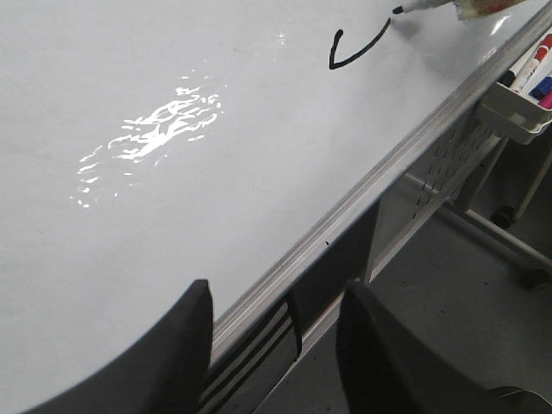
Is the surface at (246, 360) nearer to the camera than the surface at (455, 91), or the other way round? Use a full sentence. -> Depth-wise, of the surface at (455, 91) and the surface at (246, 360), the nearer is the surface at (455, 91).
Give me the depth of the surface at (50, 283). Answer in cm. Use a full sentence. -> The distance from the camera to the surface at (50, 283) is 21.3 centimetres.
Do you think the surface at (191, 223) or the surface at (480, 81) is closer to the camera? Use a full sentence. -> From the camera's viewpoint, the closer of the surface at (191, 223) and the surface at (480, 81) is the surface at (191, 223).
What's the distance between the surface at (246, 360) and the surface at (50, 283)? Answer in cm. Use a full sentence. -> Taking depth into account, the surface at (246, 360) and the surface at (50, 283) are 26.1 centimetres apart.
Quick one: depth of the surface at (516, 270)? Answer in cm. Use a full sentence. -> Looking through the camera, the surface at (516, 270) is about 113.1 centimetres away.
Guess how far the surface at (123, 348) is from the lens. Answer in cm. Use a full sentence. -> The estimated depth of the surface at (123, 348) from the camera is 23.2 centimetres.
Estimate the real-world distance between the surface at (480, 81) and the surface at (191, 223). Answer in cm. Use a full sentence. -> The estimated distance from the surface at (191, 223) to the surface at (480, 81) is 26.5 centimetres.
